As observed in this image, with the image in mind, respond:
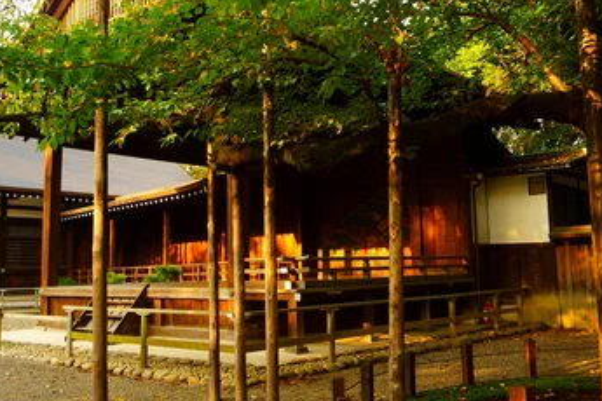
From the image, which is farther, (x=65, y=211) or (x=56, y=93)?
(x=65, y=211)

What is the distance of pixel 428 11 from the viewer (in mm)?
4837

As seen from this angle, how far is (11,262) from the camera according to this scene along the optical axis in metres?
25.1

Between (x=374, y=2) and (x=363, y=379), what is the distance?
12.8 feet

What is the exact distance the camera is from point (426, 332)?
1314 centimetres

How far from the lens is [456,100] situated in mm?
8251

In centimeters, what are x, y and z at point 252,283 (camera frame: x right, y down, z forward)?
(-100, 171, 1250)

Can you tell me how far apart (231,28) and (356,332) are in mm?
7106

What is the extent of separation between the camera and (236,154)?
6829 millimetres

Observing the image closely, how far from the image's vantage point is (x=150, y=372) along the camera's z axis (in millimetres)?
9692

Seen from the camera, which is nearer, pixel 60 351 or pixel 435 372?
pixel 435 372

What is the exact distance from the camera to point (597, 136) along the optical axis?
3867mm

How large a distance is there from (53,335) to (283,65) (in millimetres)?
11475

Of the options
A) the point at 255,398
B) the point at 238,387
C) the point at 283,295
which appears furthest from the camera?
the point at 283,295

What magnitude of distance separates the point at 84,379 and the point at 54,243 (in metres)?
7.78

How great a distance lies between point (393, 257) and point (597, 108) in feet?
6.33

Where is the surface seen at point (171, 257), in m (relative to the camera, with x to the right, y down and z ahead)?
(-4.74, 2.07, 22.27)

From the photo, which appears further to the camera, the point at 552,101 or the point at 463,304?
the point at 463,304

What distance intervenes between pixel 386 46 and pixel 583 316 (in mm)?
11378

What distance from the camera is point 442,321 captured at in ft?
39.5

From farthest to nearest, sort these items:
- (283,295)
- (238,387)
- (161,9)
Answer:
(283,295) → (238,387) → (161,9)

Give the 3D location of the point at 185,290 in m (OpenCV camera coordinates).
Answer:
(-2.54, 1.98, 13.39)

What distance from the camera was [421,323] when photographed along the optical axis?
38.5 ft
